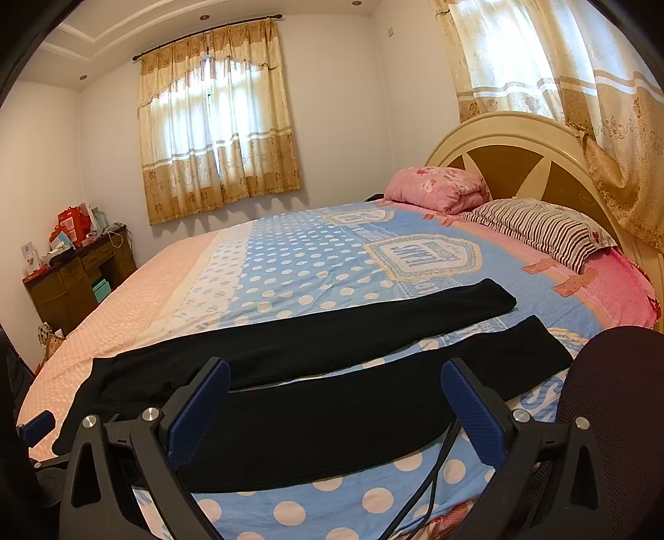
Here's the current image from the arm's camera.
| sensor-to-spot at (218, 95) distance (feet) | 5.3 |
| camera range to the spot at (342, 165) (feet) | 6.9 |
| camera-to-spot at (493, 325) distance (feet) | 1.4 |
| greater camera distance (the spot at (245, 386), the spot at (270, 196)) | spot at (270, 196) |
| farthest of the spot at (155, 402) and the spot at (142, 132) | spot at (142, 132) |
